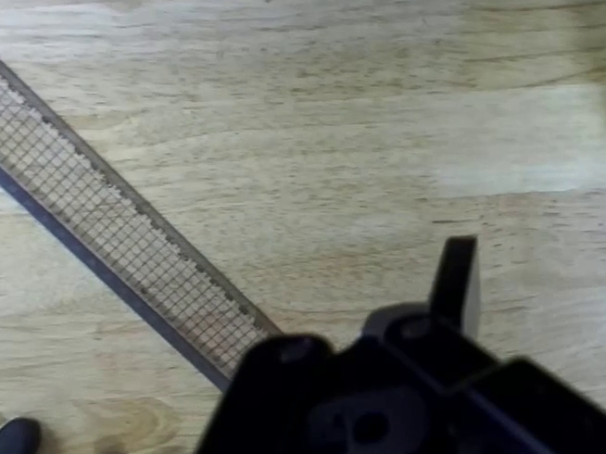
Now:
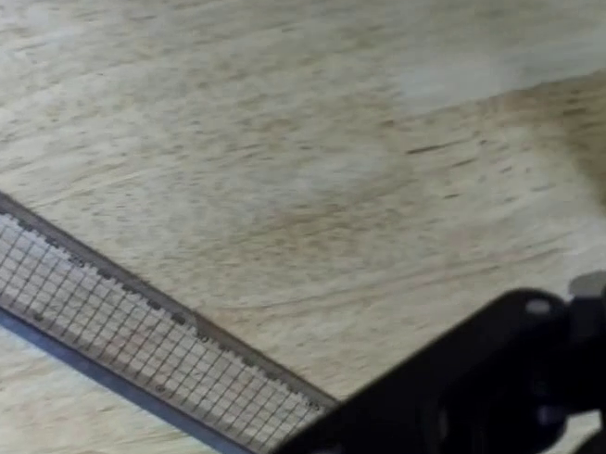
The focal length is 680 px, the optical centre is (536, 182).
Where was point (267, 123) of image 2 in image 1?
[340, 185]
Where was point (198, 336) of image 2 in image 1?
[254, 325]
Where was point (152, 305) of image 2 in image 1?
[227, 296]
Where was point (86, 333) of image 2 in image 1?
[175, 308]
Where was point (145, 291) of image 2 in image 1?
[225, 285]
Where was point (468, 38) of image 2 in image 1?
[488, 153]
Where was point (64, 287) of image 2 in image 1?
[169, 273]
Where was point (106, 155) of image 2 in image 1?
[224, 186]
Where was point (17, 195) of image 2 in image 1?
[155, 203]
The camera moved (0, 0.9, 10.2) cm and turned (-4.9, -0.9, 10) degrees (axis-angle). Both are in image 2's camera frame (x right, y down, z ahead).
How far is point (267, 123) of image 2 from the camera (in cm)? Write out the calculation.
In image 1: (340, 185)
Lens distortion: small
With the camera's turn undone = (340, 185) rotated by (4.9, 0.9, -10) degrees = (350, 160)
Parallax in x = 350 - 267 = 83 px
Pixels from centre = 350 - 536 = -186 px
Depth = (focal length * move right - pixels from centre * move ahead) / parallax = (680 * 0 - (-186) * 10.2) / 83 = (0 - (-1897.2)) / 83 = 1897.2 / 83 = 22.9 cm
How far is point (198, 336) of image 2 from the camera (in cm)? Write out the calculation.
In image 1: (254, 325)
Lens distortion: small
With the camera's turn undone = (254, 325) rotated by (4.9, 0.9, -10) degrees = (294, 309)
Parallax in x = 294 - 198 = 96 px
Pixels from centre = 294 - 536 = -242 px
Depth = (focal length * move right - pixels from centre * move ahead) / parallax = (680 * 0 - (-242) * 10.2) / 96 = (0 - (-2468.4)) / 96 = 2468.4 / 96 = 25.7 cm
